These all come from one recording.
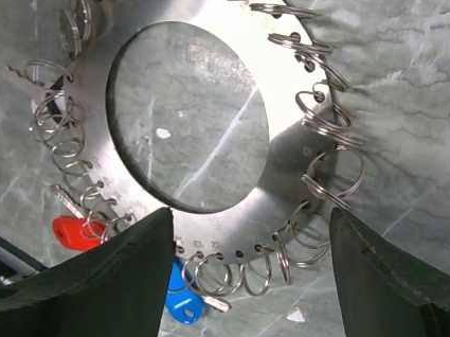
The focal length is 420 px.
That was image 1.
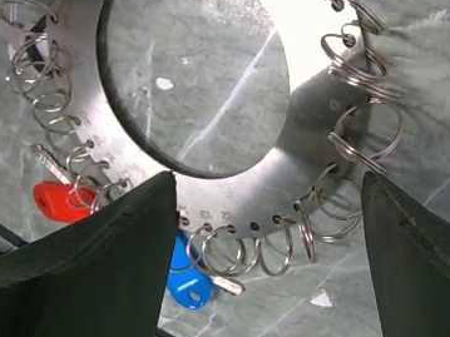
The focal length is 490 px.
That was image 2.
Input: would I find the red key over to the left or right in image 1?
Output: Left.
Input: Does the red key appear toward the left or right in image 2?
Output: Left.
